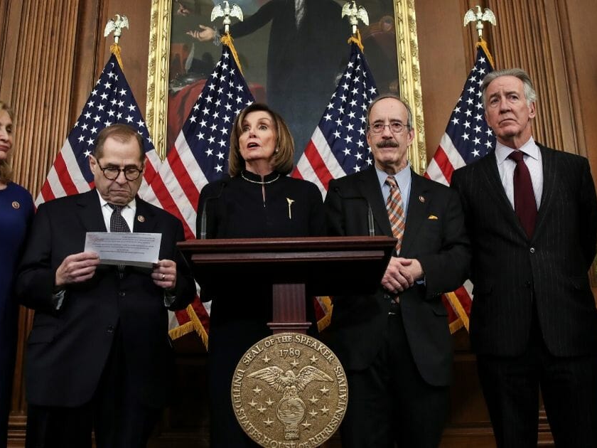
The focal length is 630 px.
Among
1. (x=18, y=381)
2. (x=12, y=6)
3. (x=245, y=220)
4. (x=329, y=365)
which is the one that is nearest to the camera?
(x=329, y=365)

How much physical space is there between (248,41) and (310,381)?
345 centimetres

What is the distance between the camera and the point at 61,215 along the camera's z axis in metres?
2.46

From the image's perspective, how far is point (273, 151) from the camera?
8.93ft

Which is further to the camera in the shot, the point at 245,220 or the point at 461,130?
the point at 461,130

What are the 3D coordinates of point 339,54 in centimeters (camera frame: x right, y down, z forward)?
(30, -125, 467)

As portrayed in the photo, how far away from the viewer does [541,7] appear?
4.83 m

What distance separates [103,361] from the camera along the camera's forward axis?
2.23m

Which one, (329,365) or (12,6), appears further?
(12,6)

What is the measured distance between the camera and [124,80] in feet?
14.1

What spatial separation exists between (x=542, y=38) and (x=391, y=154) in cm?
270

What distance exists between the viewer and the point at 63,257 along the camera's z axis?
7.75ft

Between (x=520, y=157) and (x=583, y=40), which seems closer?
(x=520, y=157)

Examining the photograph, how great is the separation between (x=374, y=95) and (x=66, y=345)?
2801mm

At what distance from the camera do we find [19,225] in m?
2.49

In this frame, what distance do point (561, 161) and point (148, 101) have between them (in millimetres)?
2841

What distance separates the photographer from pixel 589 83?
4.67 metres

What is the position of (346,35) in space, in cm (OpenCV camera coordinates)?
(35, -139, 470)

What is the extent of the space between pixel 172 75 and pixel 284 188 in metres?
2.28

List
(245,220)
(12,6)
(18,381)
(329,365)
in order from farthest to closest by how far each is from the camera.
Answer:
(12,6), (18,381), (245,220), (329,365)

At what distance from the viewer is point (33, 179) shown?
14.3 feet

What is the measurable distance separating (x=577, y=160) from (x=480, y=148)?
1438 mm

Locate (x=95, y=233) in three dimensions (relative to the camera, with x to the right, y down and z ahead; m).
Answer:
(-0.68, 0.03, 2.10)
